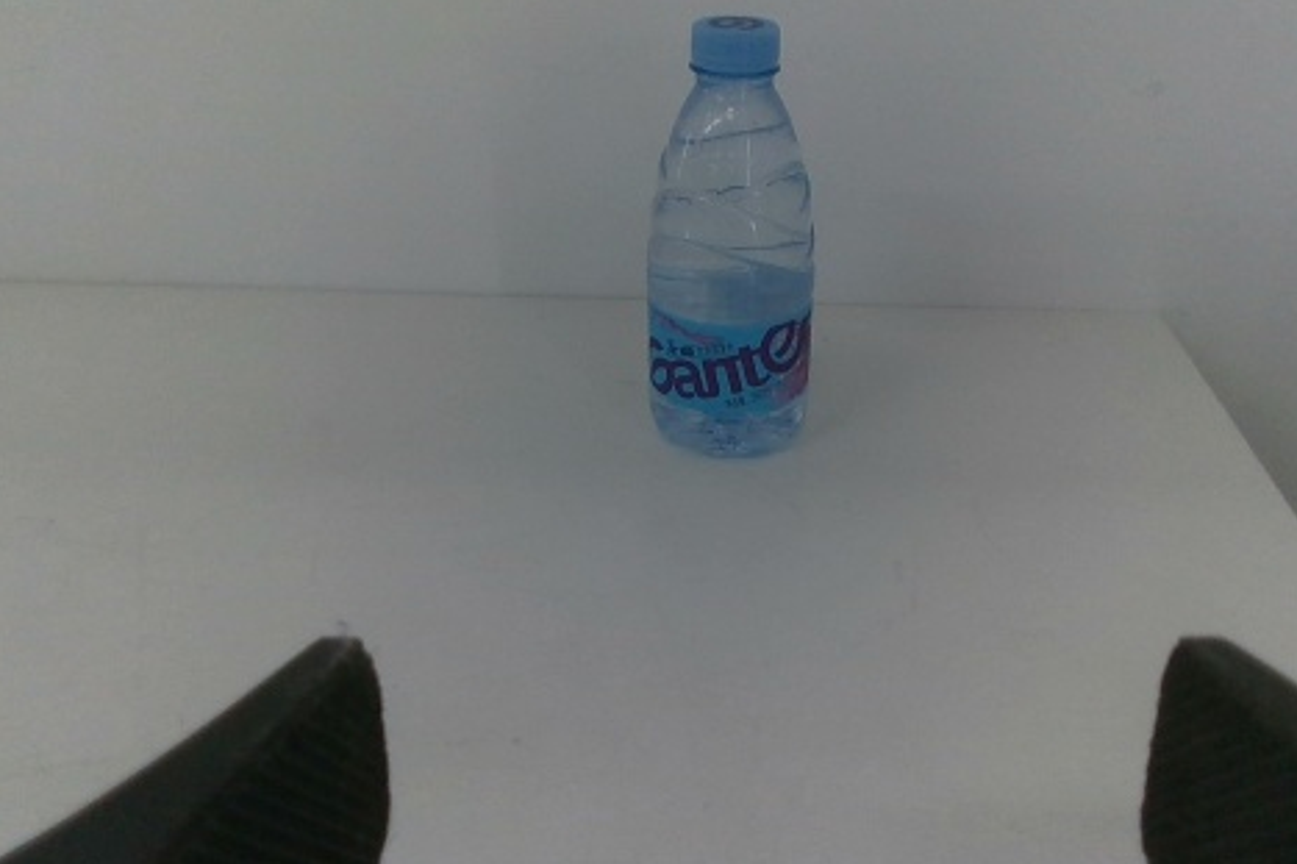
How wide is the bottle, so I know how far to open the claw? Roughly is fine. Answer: Approx. 6 centimetres
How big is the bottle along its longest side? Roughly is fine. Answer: Approx. 17 centimetres
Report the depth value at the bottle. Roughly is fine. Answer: Approx. 47 centimetres
